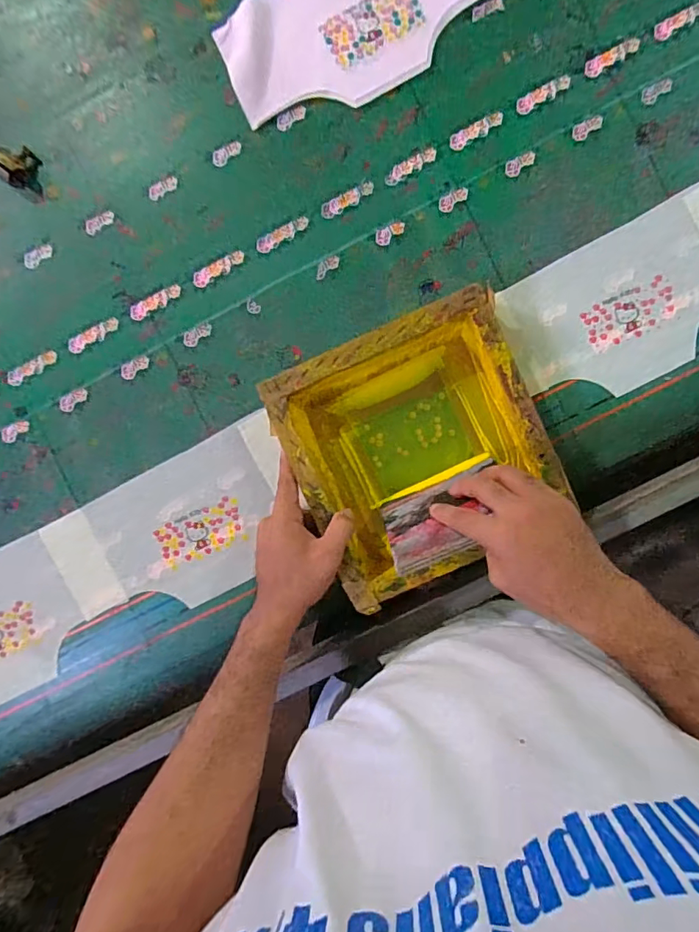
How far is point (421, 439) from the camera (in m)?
0.468
